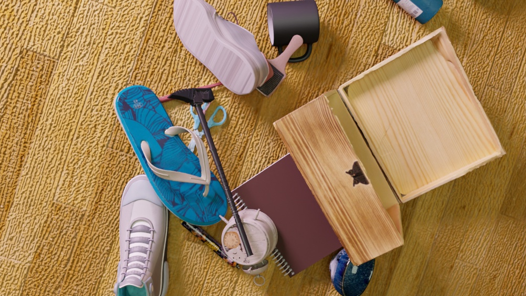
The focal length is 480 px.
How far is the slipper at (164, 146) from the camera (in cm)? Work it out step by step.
Edges: (125, 88), (211, 225)
Actual size across the line of sight: about 29.4 cm
Apparent size = sqrt((211 - 125)^2 + (225 - 88)^2) = 162 px
Distance = focal length * actual size / apparent size = 480 * 29.4 / 162 = 87.1 cm
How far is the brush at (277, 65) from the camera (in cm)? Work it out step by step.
Edges: (295, 34), (264, 95)
Actual size across the line of sight: about 12.9 cm
Apparent size = sqrt((295 - 264)^2 + (95 - 34)^2) = 68 px
Distance = focal length * actual size / apparent size = 480 * 12.9 / 68 = 91.1 cm
